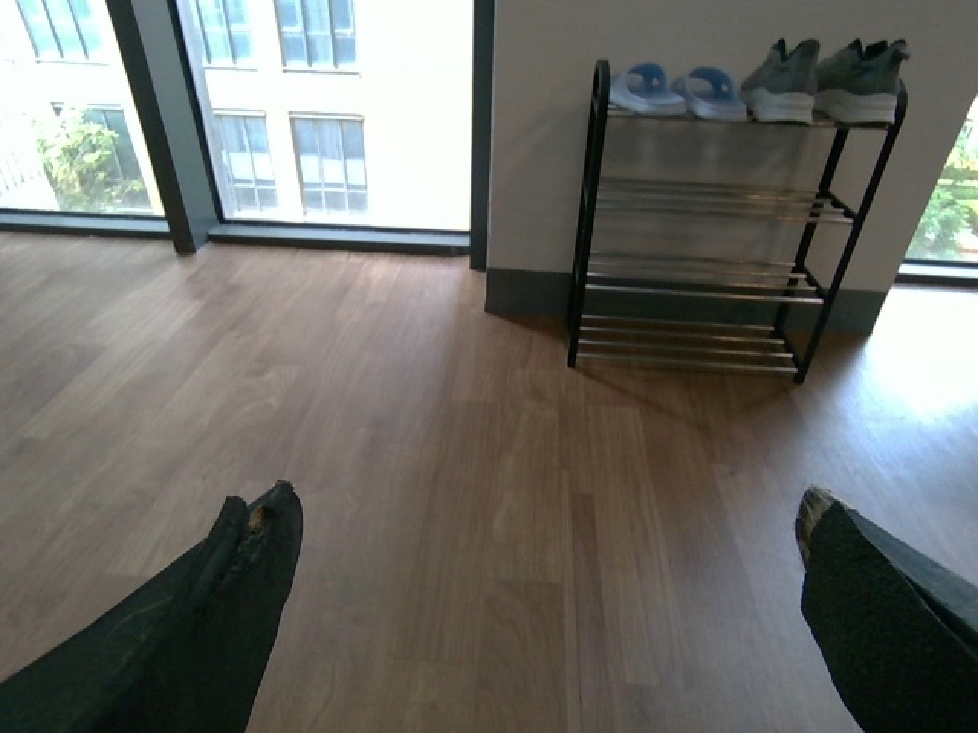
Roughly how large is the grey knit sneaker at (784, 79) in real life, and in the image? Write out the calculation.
Actual size ≈ 10.6 cm
Edge pixels: (746, 78), (815, 81)
Size in pixels = √((815 − 746)² + (81 − 78)²) = 69 px
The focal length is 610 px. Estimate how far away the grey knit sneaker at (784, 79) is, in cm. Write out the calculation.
Depth = focal length × actual size ÷ size in pixels = 610 × 10.6 ÷ 69 = 93.7 cm
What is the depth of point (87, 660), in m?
0.062
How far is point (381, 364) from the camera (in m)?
1.218
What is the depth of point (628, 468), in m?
0.949
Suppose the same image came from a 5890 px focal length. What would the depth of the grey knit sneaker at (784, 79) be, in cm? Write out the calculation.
Depth = focal length × actual size ÷ size in pixels = 5890 × 10.6 ÷ 69 = 904.8 cm
